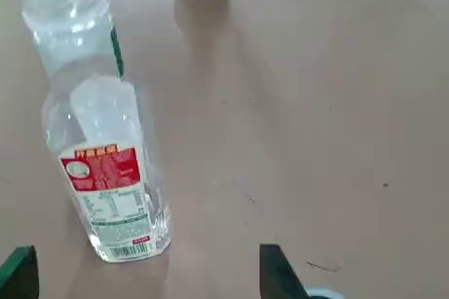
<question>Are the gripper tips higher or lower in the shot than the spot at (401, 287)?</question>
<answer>The gripper tips are higher in the shot.</answer>
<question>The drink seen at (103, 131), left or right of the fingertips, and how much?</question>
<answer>My estimate is 2.8 cm to the left.</answer>
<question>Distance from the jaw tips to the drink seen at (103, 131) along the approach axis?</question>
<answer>4.8 cm from the fingertips.</answer>
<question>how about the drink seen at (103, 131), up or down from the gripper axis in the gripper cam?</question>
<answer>Go up to aim at the drink seen at (103, 131).</answer>
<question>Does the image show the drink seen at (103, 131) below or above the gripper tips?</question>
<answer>In the image, the drink seen at (103, 131) is above the gripper tips.</answer>
